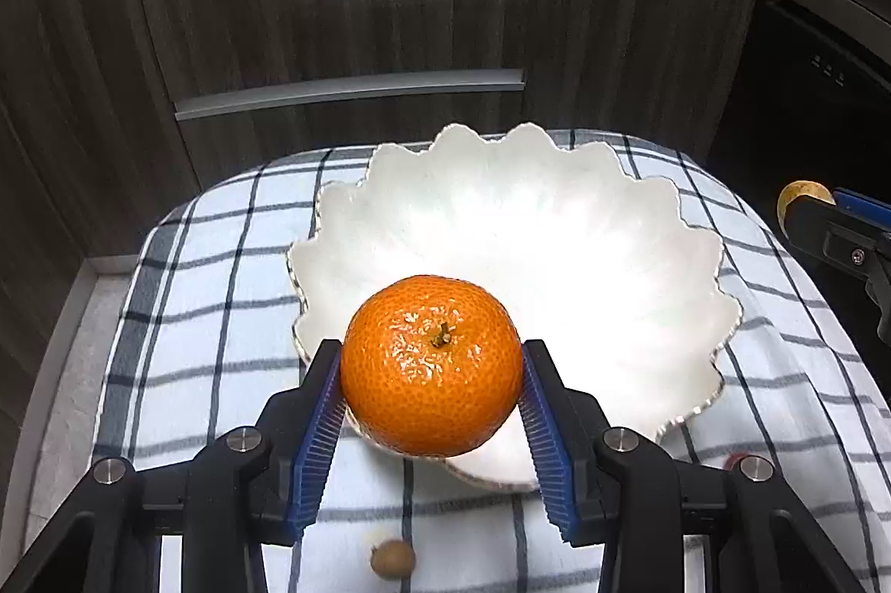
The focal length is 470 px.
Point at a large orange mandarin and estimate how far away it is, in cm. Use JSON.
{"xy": [430, 368], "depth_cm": 9.5}
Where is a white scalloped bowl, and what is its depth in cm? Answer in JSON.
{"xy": [591, 258], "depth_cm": 35.3}
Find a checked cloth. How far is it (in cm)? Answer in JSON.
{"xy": [200, 351], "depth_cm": 29.7}
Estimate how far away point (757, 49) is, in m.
0.610
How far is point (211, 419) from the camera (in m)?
0.261
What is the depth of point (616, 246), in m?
0.347
